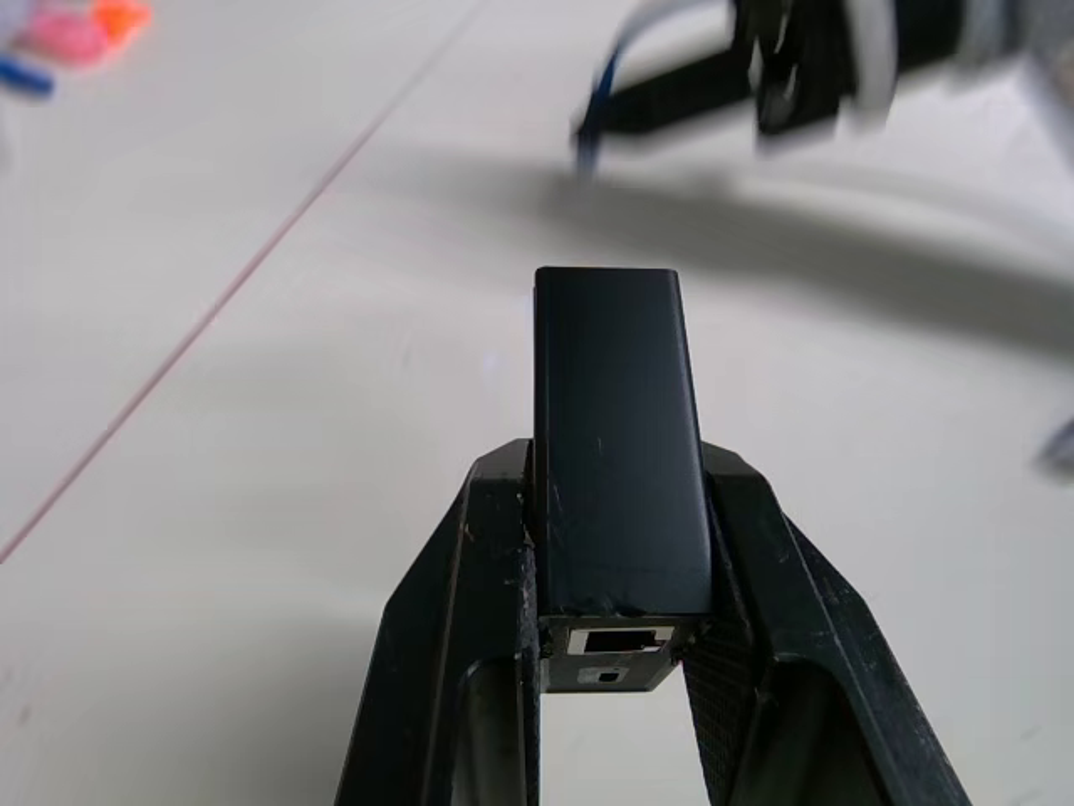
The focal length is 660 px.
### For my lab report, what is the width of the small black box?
0.7 inches

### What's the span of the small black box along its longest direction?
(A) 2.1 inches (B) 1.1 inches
(A)

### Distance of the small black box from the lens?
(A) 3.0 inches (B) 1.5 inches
(A)

